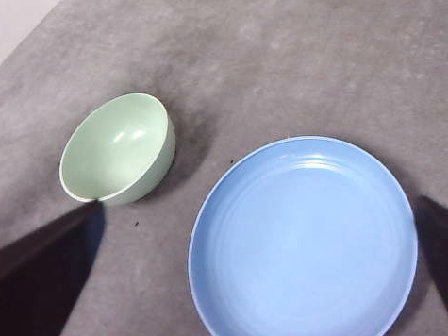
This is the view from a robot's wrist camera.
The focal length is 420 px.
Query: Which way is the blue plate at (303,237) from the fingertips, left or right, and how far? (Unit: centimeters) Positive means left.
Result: -3.9
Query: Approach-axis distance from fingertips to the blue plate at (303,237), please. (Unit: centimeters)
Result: 21.0
